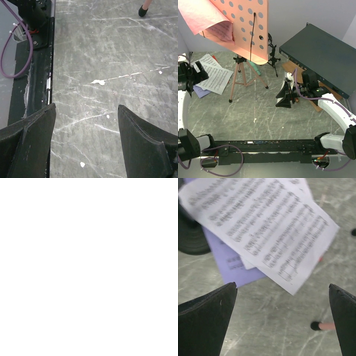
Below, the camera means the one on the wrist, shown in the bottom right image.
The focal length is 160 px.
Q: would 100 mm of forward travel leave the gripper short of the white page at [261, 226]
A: Yes.
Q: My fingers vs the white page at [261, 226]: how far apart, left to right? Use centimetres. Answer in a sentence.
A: The left/right displacement of the white page at [261, 226] relative to the tool tip is 5 cm to the left.
